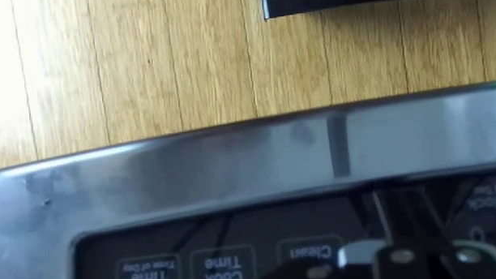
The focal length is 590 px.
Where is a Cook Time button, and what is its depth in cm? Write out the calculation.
Pixel: (220, 265)
Edge pixels: (191, 274), (254, 268)
Span in pixels = √((254 − 191)² + (274 − 268)²) = 63 px
Physical span ≈ 1.9 cm
Depth = focal length × physical span ÷ span in pixels = 590 × 1.9 ÷ 63 = 17.8 cm
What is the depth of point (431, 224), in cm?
14.5
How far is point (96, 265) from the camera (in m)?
0.178
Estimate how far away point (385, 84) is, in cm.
106.1
